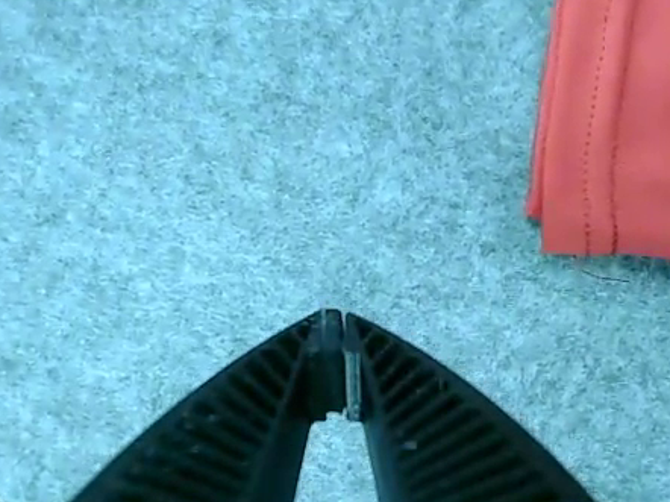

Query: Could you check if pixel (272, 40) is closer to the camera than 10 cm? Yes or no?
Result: no
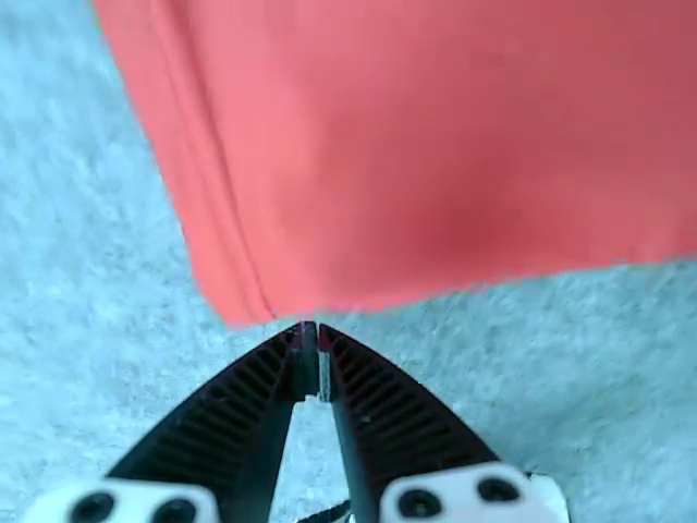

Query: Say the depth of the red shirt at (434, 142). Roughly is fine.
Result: approx. 14 cm
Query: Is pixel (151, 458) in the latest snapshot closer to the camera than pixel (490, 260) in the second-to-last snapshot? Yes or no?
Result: yes
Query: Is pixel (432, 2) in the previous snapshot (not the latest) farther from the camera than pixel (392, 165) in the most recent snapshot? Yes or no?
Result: yes
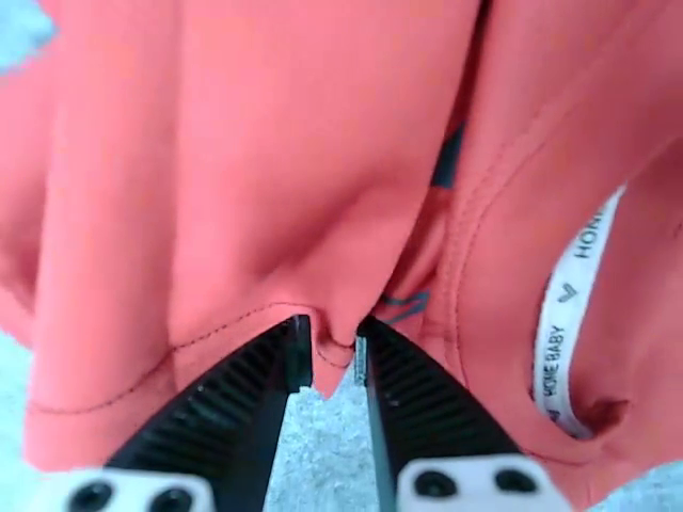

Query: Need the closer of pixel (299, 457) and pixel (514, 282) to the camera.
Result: pixel (514, 282)
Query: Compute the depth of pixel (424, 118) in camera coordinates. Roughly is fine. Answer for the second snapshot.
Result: approx. 14 cm
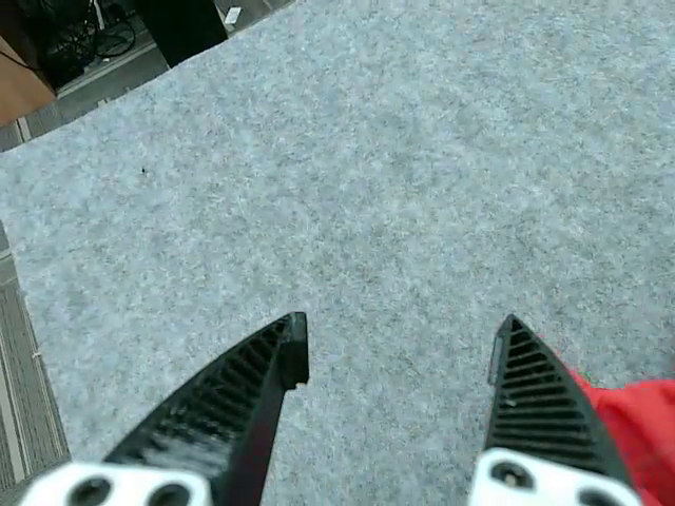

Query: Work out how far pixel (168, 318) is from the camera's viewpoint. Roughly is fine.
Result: approx. 28 cm
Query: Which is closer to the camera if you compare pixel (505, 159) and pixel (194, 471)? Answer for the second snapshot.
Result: pixel (194, 471)
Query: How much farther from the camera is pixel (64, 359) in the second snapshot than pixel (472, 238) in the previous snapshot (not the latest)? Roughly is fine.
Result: 7 cm
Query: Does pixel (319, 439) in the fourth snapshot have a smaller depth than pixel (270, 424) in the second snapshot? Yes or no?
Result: no
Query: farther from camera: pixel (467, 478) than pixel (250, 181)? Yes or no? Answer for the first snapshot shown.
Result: no
